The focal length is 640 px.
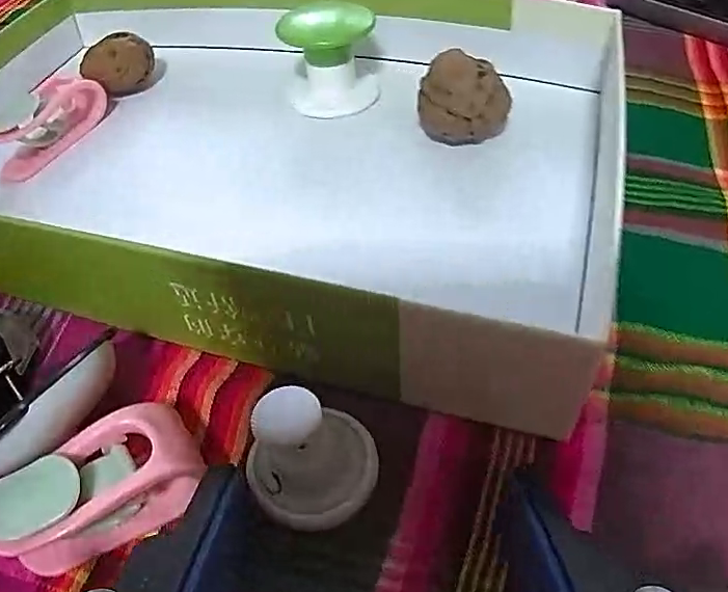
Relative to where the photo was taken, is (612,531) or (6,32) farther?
(6,32)

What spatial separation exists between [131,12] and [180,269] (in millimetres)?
186

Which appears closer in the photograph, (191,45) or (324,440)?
(324,440)

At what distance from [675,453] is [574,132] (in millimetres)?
115

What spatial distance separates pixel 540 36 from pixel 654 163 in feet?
0.198

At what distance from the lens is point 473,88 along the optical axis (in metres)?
0.180

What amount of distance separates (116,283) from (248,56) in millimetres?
143

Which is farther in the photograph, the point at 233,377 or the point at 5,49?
the point at 5,49

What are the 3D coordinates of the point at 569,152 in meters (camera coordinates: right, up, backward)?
(0.065, 0.046, -0.193)

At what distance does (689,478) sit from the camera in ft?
0.403

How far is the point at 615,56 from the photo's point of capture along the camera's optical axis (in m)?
0.178

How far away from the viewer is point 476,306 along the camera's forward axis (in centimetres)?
15.6

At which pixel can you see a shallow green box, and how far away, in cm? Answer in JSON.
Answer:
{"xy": [164, 286], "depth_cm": 13.3}

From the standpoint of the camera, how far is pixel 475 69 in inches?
7.12

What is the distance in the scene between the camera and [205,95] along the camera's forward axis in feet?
0.755

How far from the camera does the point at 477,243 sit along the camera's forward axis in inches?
6.70

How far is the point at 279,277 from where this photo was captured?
0.387 ft

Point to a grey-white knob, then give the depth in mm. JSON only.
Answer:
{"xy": [311, 463], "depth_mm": 112}

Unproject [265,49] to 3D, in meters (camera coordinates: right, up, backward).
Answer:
(-0.041, 0.102, -0.248)
